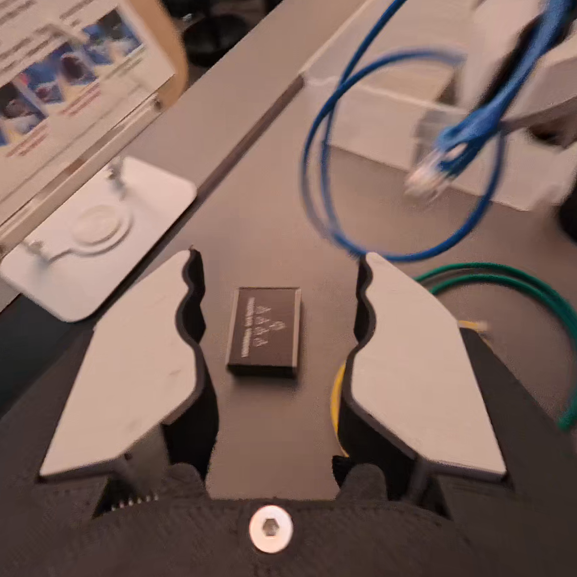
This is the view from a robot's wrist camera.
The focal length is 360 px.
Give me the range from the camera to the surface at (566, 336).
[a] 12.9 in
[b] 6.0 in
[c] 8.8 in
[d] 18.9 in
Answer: [a] 12.9 in
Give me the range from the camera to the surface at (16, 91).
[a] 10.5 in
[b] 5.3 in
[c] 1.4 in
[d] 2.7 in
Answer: [a] 10.5 in
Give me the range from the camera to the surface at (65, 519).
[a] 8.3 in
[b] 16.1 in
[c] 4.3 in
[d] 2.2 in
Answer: [d] 2.2 in
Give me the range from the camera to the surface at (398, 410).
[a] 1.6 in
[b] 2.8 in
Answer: [b] 2.8 in
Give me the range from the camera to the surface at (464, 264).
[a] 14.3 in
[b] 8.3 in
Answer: [a] 14.3 in
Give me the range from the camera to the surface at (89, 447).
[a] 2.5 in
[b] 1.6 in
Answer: [a] 2.5 in
